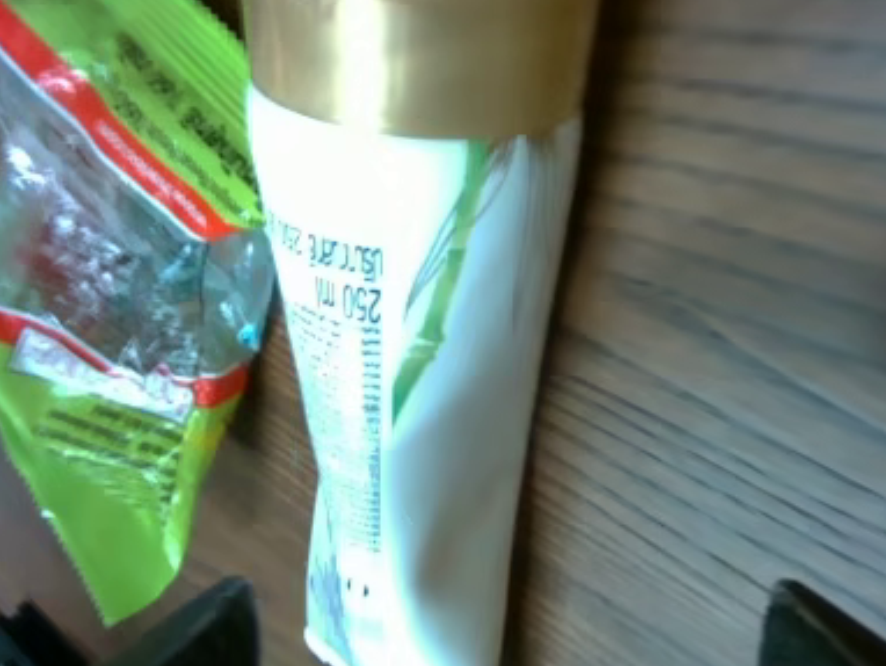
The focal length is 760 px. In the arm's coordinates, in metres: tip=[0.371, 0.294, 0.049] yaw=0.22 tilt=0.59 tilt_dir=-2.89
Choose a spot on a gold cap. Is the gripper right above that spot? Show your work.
Gold cap: at (423, 26)
Where the gripper would land: (681, 423)
Offset right in the picture: about -0.023 m
Offset up in the picture: about 0.068 m
Picture right, in the arm's axes = (cos(yaw), sin(yaw)) = (cos(0.22), sin(0.22)) = (0.976, 0.218)
Picture up, in the arm's axes = (-sin(yaw), cos(yaw)) = (-0.218, 0.976)
Move = offset right * picture right + offset up * picture up = -0.023 * (0.976, 0.218) + 0.068 * (-0.218, 0.976) = (-0.037, 0.061) m
Target = tip + move = (0.371, 0.294) + (-0.037, 0.061) = (0.334, 0.355) m
Distance to move = sqrt((-0.037)^2 + 0.061^2) = 0.071 m
Lined up (within 0.02 m)? 0.071 >= 0.02, so no
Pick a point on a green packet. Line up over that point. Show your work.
Green packet: at (45, 149)
Where the gripper would land: (681, 423)
Offset right in the picture: about -0.143 m
Offset up in the picture: about 0.039 m
Picture right, in the arm's axes = (cos(yaw), sin(yaw)) = (cos(0.22), sin(0.22)) = (0.976, 0.218)
Picture up, in the arm's axes = (-sin(yaw), cos(yaw)) = (-0.218, 0.976)
Move = offset right * picture right + offset up * picture up = -0.143 * (0.976, 0.218) + 0.039 * (-0.218, 0.976) = (-0.148, 0.007) m
Target = tip + move = (0.371, 0.294) + (-0.148, 0.007) = (0.223, 0.301) m
Distance to move = sqrt((-0.148)^2 + 0.007^2) = 0.148 m
Lined up already (within 0.02 m)? 0.148 >= 0.02, so no
